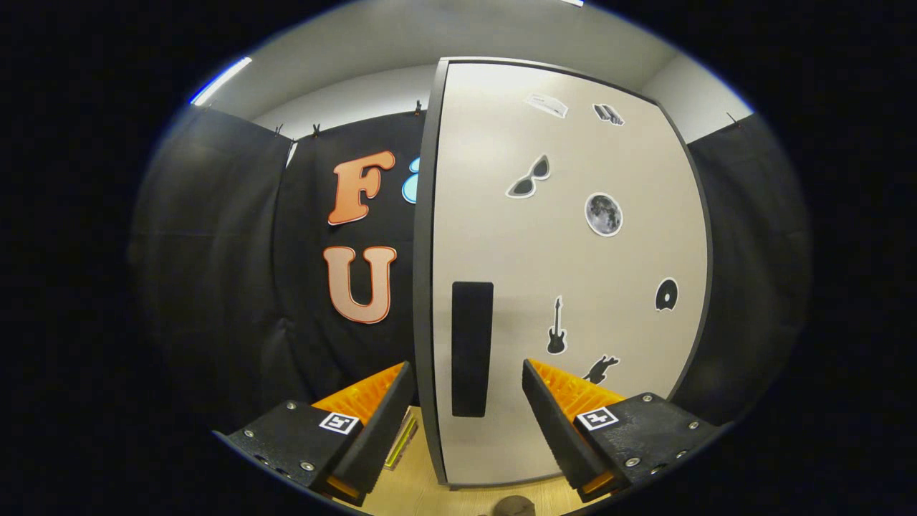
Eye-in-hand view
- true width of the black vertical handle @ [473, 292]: 3.0 cm
